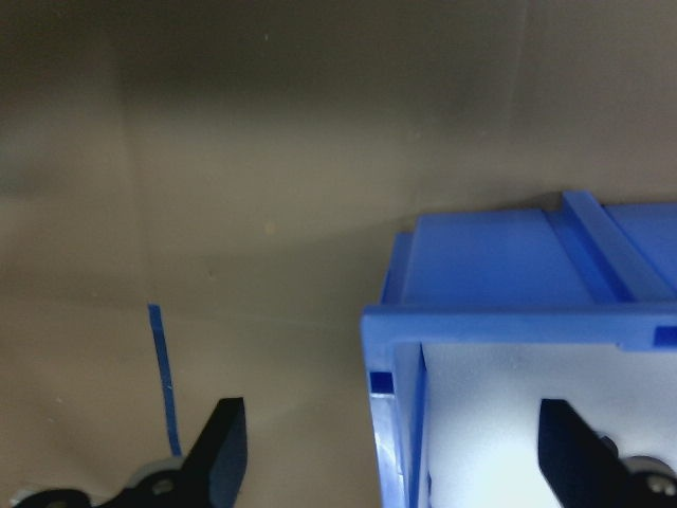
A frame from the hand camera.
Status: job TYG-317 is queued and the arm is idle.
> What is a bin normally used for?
Storing or carrying things
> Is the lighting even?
No, darker at the top
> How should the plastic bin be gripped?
Grip it by its rim, with one finger inside and one outside.
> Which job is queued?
TYG-317
> Which object, the point near <394, 349> or the surface at <345, 333>, has more distance to the camera?
the surface at <345, 333>
> What's the camera depth reading for the surface at <443, 49>?
It's roughly 24.4 centimetres from the lens.
